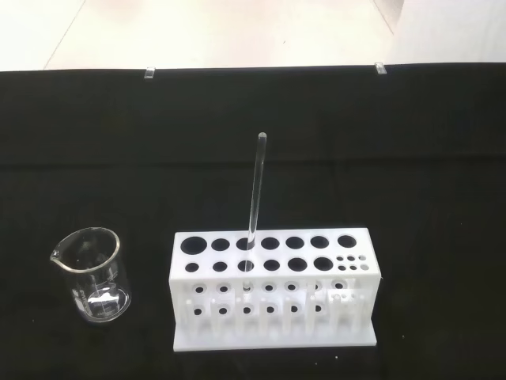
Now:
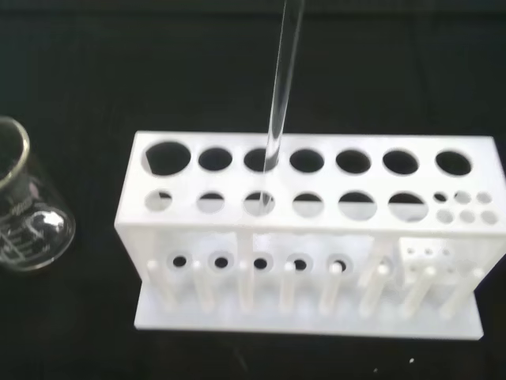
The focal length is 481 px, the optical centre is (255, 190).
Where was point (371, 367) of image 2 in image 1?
[313, 363]
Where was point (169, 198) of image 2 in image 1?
[197, 266]
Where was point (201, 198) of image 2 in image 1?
[214, 265]
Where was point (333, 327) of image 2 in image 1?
[291, 342]
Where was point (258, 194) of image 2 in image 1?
[244, 261]
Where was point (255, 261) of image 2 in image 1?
[244, 308]
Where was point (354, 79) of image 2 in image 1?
[298, 201]
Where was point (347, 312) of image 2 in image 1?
[299, 333]
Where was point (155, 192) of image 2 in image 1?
[189, 263]
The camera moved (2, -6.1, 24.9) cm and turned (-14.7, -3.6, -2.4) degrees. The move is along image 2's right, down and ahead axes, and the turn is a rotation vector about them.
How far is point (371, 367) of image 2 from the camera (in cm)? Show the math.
In image 1: (313, 363)
Lens distortion: small
Corrected for the turn = (313, 363) rotated by (14.7, 3.6, 2.4) degrees = (335, 236)
Shift in y = 236 - 367 = -131 px
Pixels from centre = 236 - 190 = 46 px
Depth = (focal length × move down - pixels from centre × move ahead) / shift = (481 × (-6.1) - 46 × 24.9) / (-131) = (-2934.1 - 1145.4) / (-131) = -4079.5 / (-131) = 31.1 cm
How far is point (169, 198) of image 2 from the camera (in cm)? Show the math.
In image 1: (197, 266)
Lens distortion: small
Corrected for the turn = (197, 266) rotated by (14.7, 3.6, 2.4) degrees = (227, 140)
Shift in x = 227 - 169 = 58 px
Pixels from centre = 227 - 255 = -28 px
Depth = (focal length × move right - pixels from centre × move ahead) / shift = (481 × 2 - (-28) × 24.9) / 58 = (962 - (-697.2)) / 58 = 1659.2 / 58 = 28.6 cm
